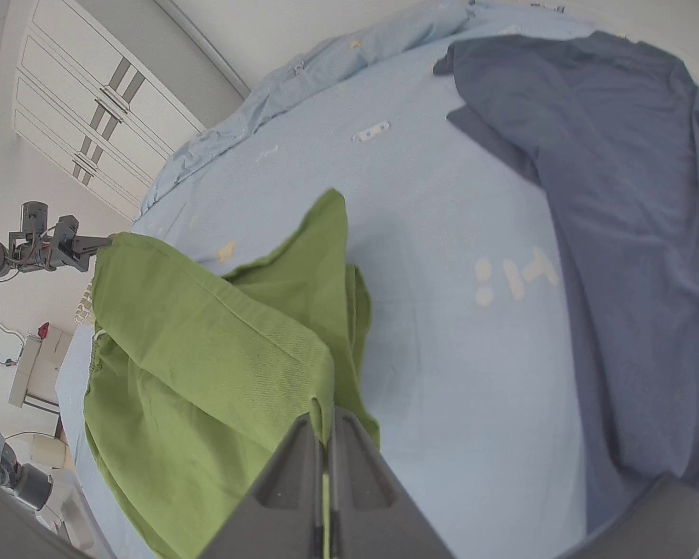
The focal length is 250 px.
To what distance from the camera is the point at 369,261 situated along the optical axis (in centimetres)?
18.4

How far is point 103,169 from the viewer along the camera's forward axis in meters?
1.256

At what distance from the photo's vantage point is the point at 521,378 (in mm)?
105

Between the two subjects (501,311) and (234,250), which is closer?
(501,311)

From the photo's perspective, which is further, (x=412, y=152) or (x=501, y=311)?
(x=412, y=152)

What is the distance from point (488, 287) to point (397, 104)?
0.294 m

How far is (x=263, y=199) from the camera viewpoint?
1.053ft

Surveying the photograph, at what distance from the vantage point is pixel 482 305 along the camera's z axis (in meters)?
0.133

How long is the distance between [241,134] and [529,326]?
0.753 meters

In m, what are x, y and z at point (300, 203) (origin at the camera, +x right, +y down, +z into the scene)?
(-0.055, -0.087, 0.270)

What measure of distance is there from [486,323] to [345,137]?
0.963 ft

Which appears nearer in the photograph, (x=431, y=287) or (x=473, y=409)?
(x=473, y=409)

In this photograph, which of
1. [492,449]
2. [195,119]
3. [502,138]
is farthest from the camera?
[195,119]

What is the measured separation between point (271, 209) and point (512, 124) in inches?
10.68

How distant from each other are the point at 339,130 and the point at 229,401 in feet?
1.189

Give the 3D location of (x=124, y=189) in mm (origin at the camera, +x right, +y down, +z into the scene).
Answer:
(-1813, -771, 1453)

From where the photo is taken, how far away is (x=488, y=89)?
214 mm

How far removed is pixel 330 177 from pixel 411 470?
0.277 metres

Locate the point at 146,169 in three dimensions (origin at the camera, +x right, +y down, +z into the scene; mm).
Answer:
(-1420, -809, 1316)

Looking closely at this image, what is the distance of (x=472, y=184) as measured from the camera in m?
0.179

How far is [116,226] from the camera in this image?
170.9 centimetres

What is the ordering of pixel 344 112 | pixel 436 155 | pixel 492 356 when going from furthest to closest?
pixel 344 112, pixel 436 155, pixel 492 356

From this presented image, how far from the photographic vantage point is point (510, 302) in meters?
0.126
